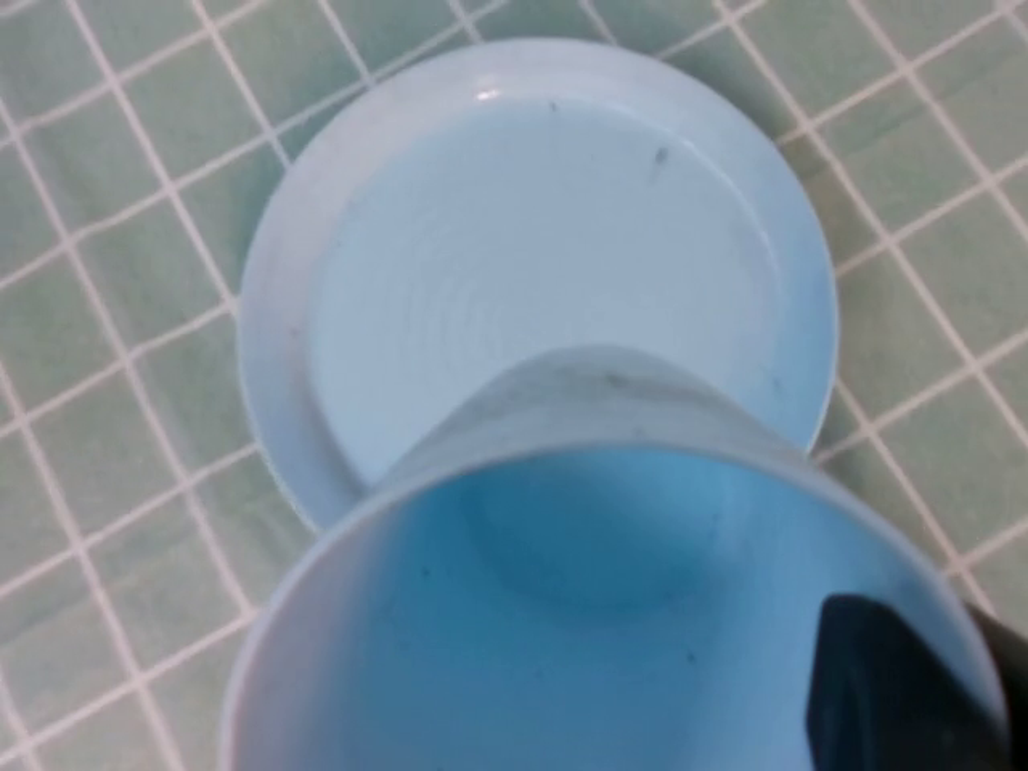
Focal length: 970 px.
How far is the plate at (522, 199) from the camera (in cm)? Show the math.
Real size ≈ 19.7 cm
Edge pixels: (240, 313), (815, 218)
Size in the image = √((815 − 240)² + (313 − 218)²) = 583 px
Distance = focal length × real size ÷ size in the image = 970 × 19.7 ÷ 583 = 32.8 cm
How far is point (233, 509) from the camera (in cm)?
33.0
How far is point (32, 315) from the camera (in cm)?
35.0
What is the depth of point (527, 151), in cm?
34.1
